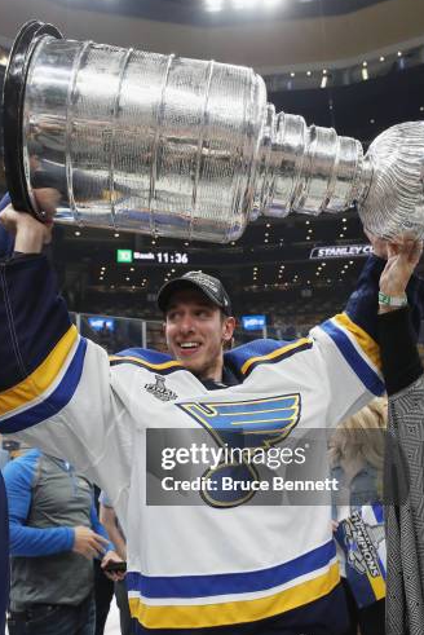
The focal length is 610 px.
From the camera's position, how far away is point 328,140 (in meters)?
0.92

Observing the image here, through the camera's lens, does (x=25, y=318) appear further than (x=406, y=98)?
No

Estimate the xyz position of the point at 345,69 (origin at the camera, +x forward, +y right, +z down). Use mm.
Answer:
(13752, 2964, -5497)

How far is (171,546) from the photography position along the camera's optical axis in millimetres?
950

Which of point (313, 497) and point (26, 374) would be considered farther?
point (313, 497)

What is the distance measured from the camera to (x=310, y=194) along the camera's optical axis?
928 millimetres

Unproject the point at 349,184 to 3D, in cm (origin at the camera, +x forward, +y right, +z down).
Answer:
(94, 21, -20)

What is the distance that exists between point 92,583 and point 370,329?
138cm

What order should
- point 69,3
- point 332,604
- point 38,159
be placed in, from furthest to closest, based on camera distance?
point 69,3 > point 332,604 > point 38,159

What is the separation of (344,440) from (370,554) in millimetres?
446

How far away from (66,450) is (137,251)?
1441cm

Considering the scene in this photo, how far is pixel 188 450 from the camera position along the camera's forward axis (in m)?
1.03

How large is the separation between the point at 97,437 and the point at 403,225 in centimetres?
59

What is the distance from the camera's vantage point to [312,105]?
1444 cm

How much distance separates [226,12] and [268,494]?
1349 centimetres

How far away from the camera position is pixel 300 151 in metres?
0.89

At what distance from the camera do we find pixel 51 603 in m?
1.85

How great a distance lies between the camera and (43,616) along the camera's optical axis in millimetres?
1833

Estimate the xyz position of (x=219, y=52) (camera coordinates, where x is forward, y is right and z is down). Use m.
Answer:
(13.15, 0.15, -5.62)

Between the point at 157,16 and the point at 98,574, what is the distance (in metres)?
12.4

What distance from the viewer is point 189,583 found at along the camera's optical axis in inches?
36.7

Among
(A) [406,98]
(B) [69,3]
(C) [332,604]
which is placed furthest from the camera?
(A) [406,98]
